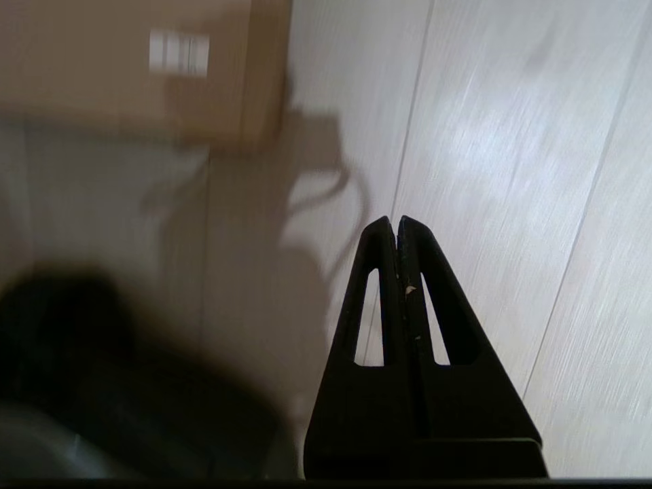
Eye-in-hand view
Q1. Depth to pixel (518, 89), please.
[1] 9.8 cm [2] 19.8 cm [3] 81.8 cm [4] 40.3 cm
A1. [4] 40.3 cm

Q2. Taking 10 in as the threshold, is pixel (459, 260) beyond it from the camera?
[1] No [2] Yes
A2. [2] Yes

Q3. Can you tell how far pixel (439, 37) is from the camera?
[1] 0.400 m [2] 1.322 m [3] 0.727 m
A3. [1] 0.400 m

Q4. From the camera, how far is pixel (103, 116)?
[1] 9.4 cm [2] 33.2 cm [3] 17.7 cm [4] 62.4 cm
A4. [2] 33.2 cm

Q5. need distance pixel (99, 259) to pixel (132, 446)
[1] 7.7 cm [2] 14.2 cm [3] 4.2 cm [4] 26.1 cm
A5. [4] 26.1 cm

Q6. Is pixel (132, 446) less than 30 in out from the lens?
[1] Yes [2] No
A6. [1] Yes

